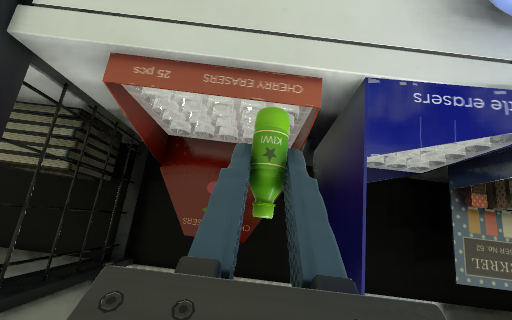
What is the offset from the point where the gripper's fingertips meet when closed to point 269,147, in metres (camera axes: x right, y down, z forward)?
(0.000, -0.005, -0.024)

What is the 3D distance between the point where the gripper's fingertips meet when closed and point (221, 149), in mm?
186

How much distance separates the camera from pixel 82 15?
198 mm

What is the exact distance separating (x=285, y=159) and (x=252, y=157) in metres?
0.020

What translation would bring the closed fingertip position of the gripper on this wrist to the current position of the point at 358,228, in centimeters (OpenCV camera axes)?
(6.3, 4.9, 0.6)

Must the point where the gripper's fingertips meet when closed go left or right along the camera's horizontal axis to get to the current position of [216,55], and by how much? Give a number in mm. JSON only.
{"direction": "left", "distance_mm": 38}

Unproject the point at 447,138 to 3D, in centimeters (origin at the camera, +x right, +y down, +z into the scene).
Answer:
(13.7, -1.5, 18.0)

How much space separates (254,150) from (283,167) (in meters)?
0.020

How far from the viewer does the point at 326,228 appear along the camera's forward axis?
0.314ft

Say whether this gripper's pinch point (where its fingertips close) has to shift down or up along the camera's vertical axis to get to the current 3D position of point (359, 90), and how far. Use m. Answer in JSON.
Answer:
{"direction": "up", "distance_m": 0.055}

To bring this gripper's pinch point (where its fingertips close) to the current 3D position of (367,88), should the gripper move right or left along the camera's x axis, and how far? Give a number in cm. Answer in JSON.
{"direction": "right", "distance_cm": 7.7}

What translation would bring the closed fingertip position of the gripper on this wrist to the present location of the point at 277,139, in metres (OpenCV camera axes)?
(0.005, -0.010, -0.022)

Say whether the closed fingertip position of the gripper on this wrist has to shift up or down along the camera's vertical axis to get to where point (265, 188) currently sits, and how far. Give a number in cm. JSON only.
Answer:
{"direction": "down", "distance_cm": 1.8}

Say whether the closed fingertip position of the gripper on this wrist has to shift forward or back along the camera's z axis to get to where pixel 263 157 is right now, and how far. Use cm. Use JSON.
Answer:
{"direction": "back", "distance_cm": 2.5}

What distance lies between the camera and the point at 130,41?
193 millimetres

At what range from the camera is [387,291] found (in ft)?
1.450

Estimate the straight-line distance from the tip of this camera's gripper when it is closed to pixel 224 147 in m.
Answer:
0.186

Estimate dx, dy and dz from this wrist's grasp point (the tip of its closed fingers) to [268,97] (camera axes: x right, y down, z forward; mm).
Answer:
(2, -47, 29)

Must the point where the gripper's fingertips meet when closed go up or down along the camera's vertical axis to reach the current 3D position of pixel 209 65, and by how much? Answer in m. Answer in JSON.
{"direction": "up", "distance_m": 0.074}

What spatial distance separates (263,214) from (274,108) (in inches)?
2.46
